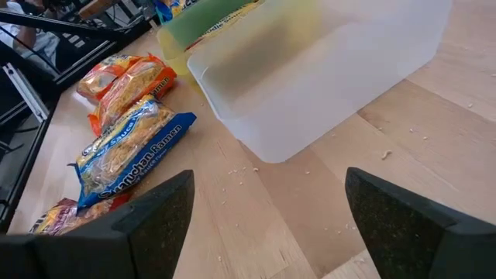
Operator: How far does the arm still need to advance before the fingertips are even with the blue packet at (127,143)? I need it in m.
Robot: 0.150 m.
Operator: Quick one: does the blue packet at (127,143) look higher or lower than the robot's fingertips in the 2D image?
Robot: Higher.
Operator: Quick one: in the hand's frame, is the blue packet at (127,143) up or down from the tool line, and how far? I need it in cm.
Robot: Down by 4.1 cm.
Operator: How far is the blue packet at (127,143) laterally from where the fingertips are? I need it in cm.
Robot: Left by 13.7 cm.
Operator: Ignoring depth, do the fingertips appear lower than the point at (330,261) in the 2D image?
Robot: No.
